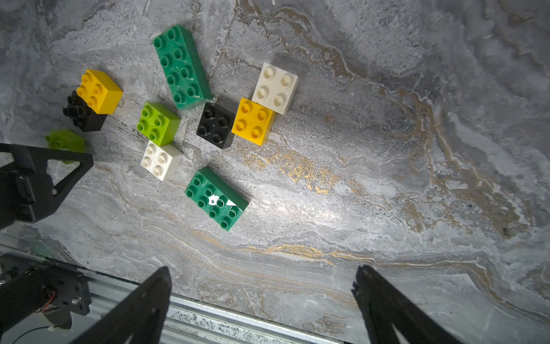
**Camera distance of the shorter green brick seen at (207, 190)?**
approximately 204 millimeters

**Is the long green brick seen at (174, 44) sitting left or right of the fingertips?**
left

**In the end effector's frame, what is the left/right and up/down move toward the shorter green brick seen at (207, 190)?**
left by 65 millimeters, down by 23 millimeters

